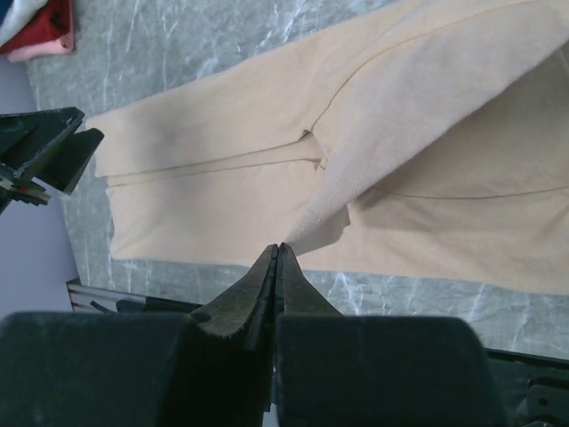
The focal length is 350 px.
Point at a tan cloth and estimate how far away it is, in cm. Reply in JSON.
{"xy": [247, 156], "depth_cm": 39.6}
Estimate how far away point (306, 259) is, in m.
0.380
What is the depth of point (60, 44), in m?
0.521
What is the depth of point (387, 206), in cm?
32.1
